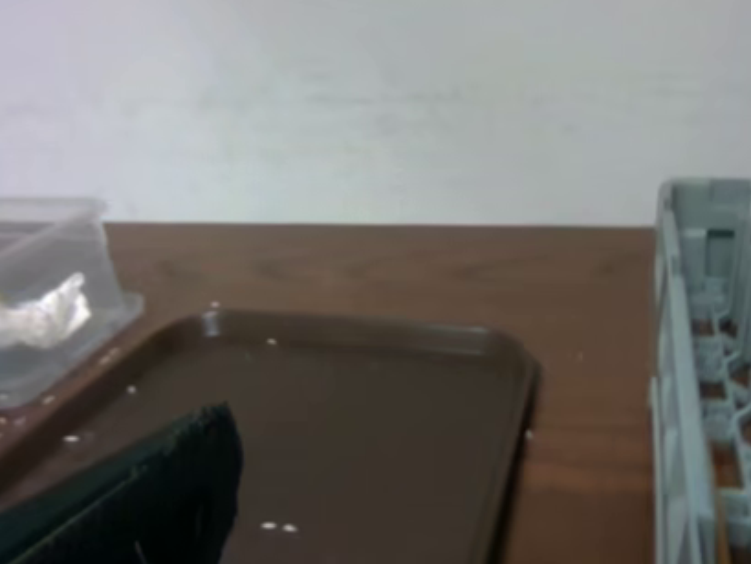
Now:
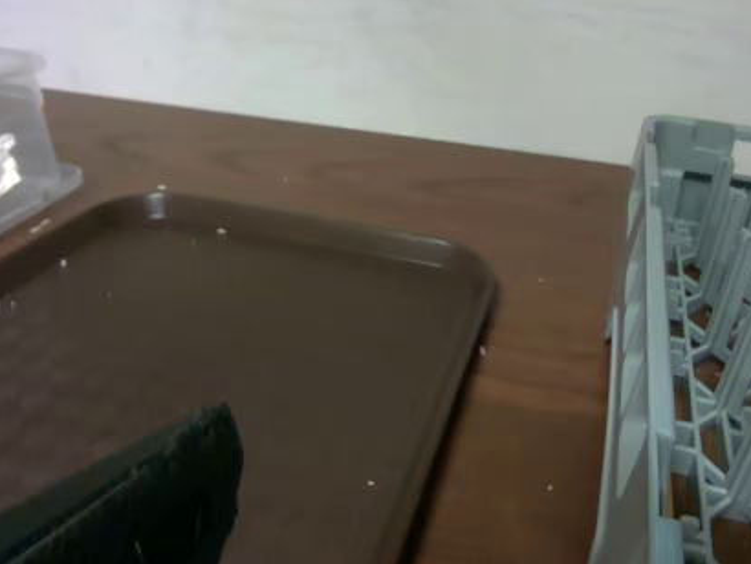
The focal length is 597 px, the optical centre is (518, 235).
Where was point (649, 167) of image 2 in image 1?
[668, 236]
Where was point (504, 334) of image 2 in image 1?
[549, 415]
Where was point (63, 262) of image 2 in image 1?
[131, 389]
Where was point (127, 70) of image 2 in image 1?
[177, 197]
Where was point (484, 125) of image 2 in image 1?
[509, 206]
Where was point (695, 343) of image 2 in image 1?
[739, 404]
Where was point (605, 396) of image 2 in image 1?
[651, 469]
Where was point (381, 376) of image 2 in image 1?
[433, 471]
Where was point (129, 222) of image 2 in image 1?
[187, 343]
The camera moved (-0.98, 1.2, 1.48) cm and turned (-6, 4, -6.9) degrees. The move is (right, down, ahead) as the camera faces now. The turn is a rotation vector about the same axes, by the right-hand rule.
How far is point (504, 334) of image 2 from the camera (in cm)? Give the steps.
Same point in image 1: (549, 415)
Lens distortion: small
With the camera's turn undone = (549, 415) rotated by (6, -4, 6.9) degrees = (490, 349)
Disparity in y = 349 - 334 = 15 px
Pixels from centre = 349 - 235 = 114 px
Depth = (focal length * move down - pixels from centre * move ahead) / disparity = (597 * 1.2 - 114 * 1.48) / 15 = (716.4 - 168.72) / 15 = 547.68 / 15 = 36.5 cm
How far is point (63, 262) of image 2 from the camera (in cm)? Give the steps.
Same point in image 1: (131, 389)
Lens distortion: small
With the camera's turn undone = (131, 389) rotated by (6, -4, 6.9) degrees = (64, 279)
Disparity in y = 279 - 262 = 17 px
Pixels from centre = 279 - 235 = 44 px
Depth = (focal length * move down - pixels from centre * move ahead) / disparity = (597 * 1.2 - 44 * 1.48) / 17 = (716.4 - 65.12) / 17 = 651.28 / 17 = 38.3 cm
